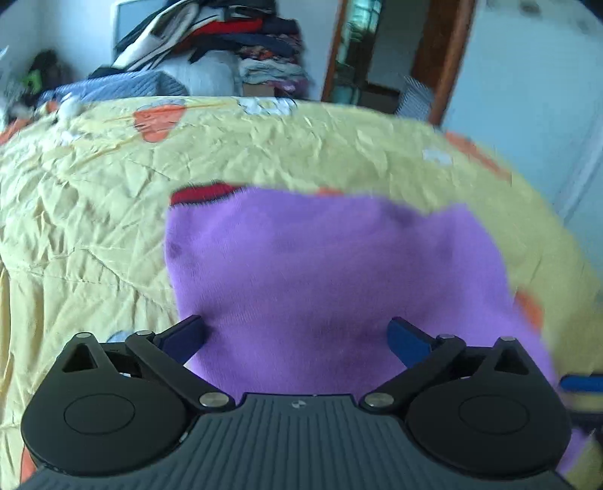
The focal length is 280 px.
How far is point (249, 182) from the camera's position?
0.27 metres

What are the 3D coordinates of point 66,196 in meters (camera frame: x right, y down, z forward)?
(-0.245, -0.059, 0.219)

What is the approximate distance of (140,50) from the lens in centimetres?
110.4

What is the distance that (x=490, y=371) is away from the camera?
0.06 metres

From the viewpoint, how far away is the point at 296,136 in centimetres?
36.2

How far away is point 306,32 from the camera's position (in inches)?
63.78

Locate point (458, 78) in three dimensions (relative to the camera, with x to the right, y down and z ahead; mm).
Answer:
(746, -804, 954)

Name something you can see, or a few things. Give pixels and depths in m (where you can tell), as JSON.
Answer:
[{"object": "doorway", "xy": [361, 49], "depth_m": 3.047}, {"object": "yellow bed sheet", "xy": [94, 210], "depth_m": 0.215}, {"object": "small purple garment", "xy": [332, 264]}]

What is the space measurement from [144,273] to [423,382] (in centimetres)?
18.6

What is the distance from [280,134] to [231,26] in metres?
1.48

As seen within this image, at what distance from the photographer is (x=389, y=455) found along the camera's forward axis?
40mm

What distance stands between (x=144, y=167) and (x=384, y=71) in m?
3.96

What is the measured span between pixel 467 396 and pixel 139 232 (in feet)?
0.78

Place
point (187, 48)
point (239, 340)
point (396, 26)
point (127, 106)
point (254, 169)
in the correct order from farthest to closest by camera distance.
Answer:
1. point (396, 26)
2. point (187, 48)
3. point (127, 106)
4. point (254, 169)
5. point (239, 340)

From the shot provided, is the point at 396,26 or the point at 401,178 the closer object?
the point at 401,178

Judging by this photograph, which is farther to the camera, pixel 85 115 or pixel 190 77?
pixel 190 77

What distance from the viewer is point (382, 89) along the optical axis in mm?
3302

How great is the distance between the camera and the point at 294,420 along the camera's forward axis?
52 mm
